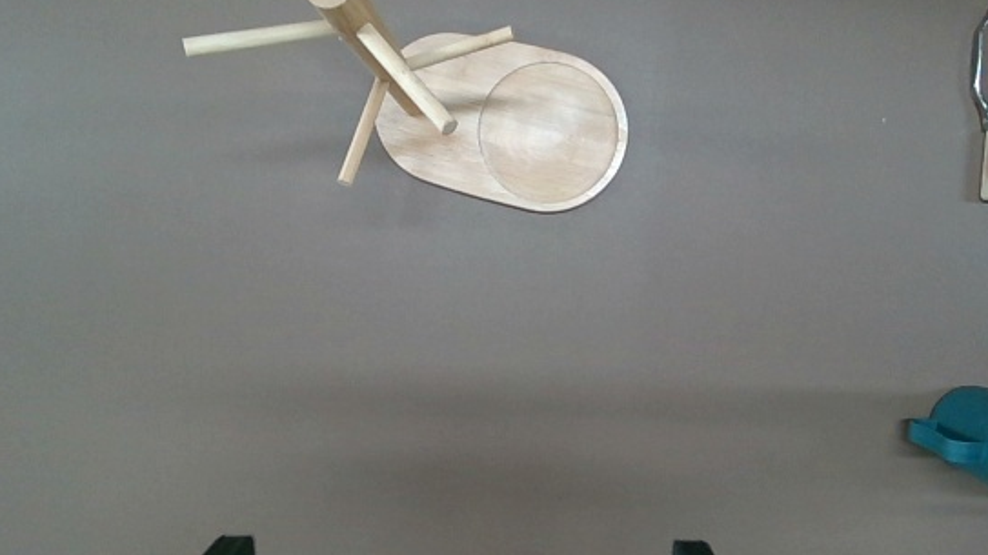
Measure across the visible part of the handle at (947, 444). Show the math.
True span ≈ 6.4 cm
Edge pixels: (910, 427), (981, 460)
Apparent span = √((981 − 910)² + (460 − 427)²) = 78 px
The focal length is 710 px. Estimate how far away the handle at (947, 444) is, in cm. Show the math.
Depth = focal length × true span / apparent span = 710 × 6.4 / 78 = 58.3 cm
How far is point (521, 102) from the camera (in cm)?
60.3
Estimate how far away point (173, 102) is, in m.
0.61
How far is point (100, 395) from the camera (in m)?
0.63
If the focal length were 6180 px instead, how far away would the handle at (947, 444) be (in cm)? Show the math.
Depth = focal length × true span / apparent span = 6180 × 6.4 / 78 = 507.1 cm
